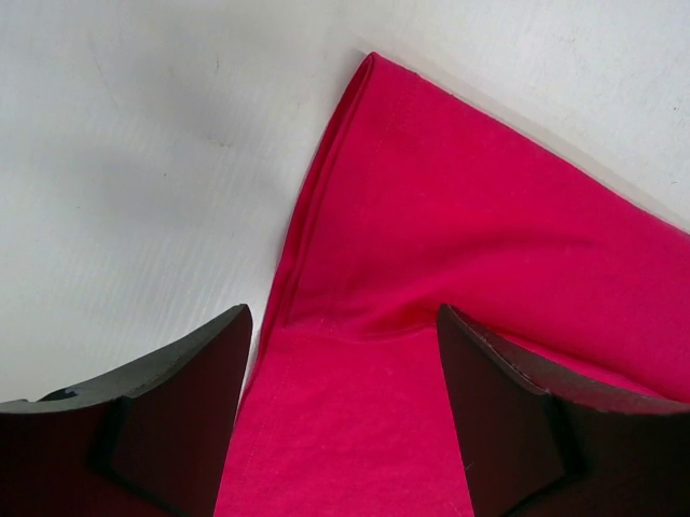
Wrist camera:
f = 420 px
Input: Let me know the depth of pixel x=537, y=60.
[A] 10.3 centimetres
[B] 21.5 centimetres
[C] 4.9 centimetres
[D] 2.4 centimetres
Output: [B]
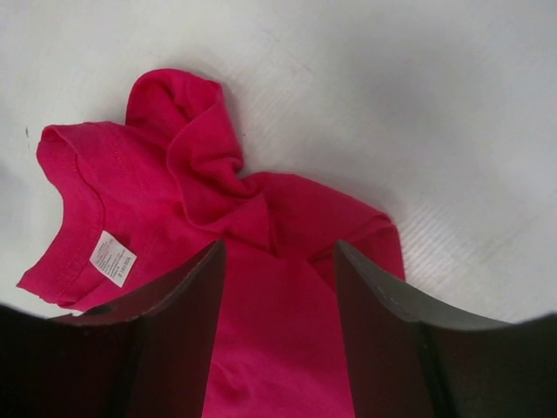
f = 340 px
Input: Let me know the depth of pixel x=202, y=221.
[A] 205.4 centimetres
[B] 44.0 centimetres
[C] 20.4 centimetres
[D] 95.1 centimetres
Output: [C]
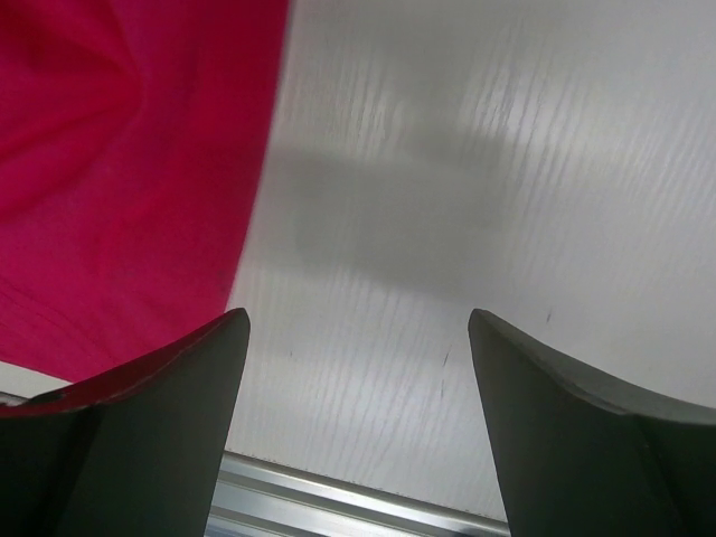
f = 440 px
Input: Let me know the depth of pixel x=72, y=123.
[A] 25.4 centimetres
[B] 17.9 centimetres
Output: [B]
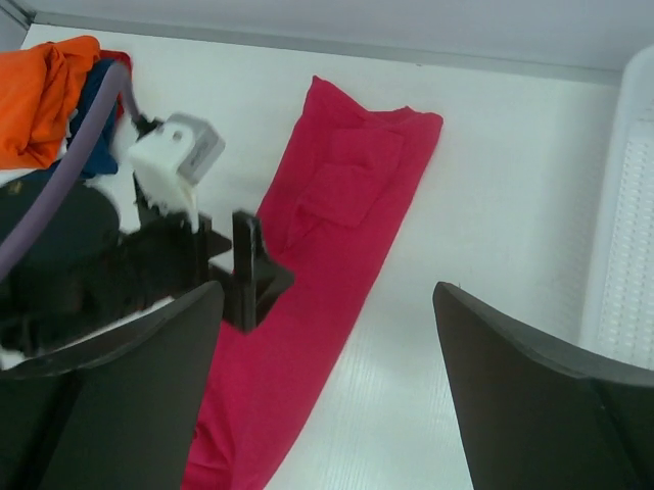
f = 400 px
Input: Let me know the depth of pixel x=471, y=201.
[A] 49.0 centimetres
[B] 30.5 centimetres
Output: [A]
